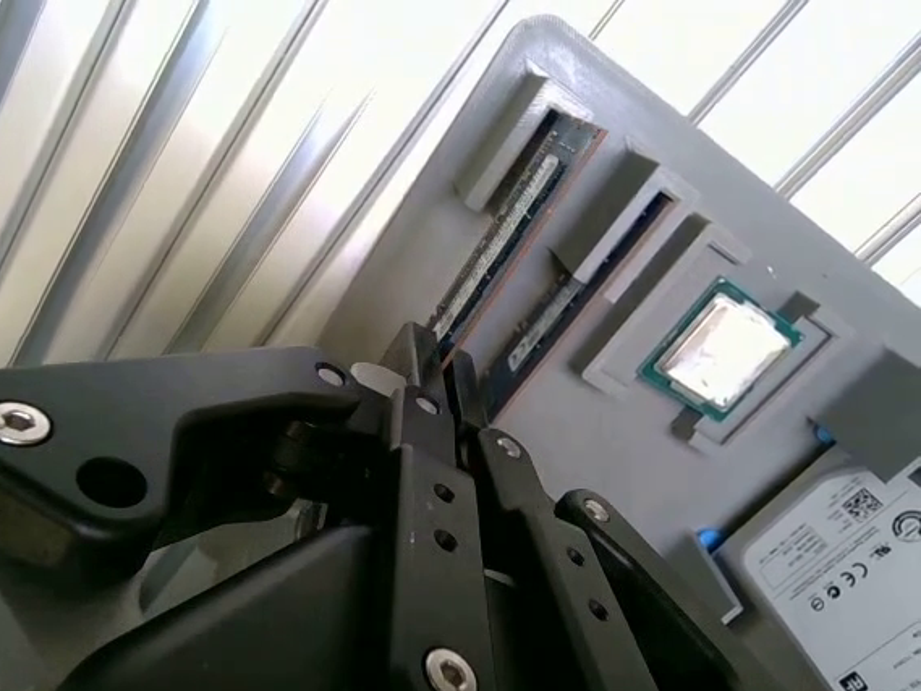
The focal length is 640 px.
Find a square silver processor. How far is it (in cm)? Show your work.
Location: (732, 343)
Opposite edges: (684, 390), (761, 312)
Size in the image = √((761 − 684)² + (390 − 312)²) = 110 px
Real size ≈ 3.2 cm
Distance from the camera = focal length × real size / size in the image = 640 × 3.2 / 110 = 18.6 cm
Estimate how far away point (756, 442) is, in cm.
22.6
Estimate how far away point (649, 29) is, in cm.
16.9
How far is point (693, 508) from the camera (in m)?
0.239
